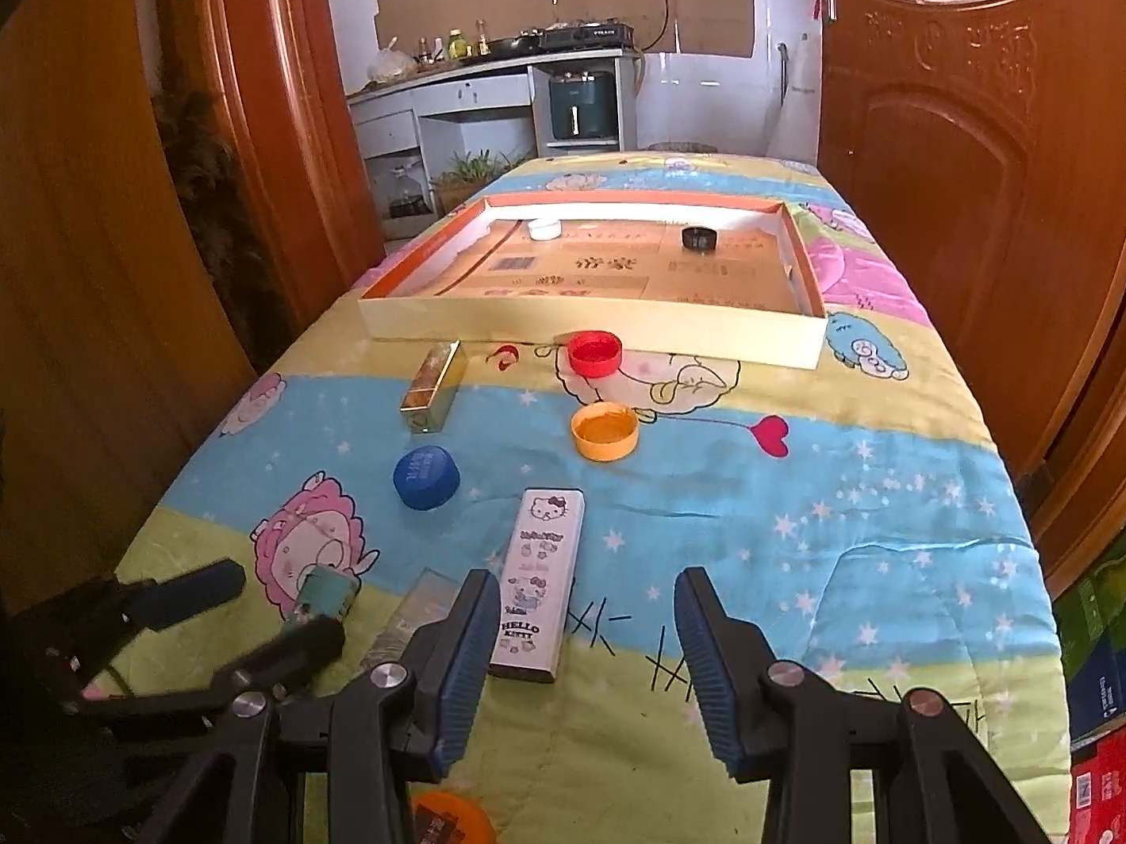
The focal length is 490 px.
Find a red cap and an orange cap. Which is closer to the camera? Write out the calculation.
Red cap: pixel (593, 354), depth ~ 27.4 cm
Orange cap: pixel (452, 830), depth ~ 10.8 cm
Comparison: 10.8 < 27.4
Closer: orange cap
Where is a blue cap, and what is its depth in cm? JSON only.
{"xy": [426, 475], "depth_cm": 20.7}
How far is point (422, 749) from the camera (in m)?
0.064
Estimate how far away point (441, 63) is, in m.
1.385
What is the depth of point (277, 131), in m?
0.274
